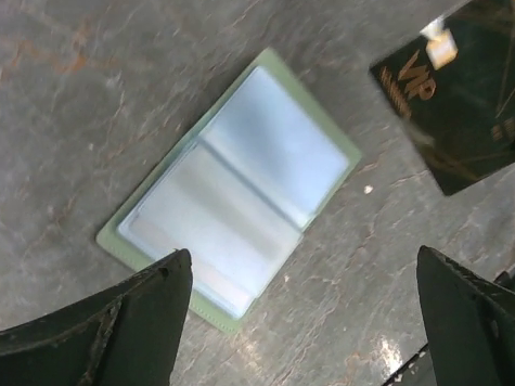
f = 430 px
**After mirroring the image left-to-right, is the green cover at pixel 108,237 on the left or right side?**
right

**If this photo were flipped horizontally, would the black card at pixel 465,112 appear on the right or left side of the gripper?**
left

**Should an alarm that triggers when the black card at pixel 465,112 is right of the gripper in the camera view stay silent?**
no

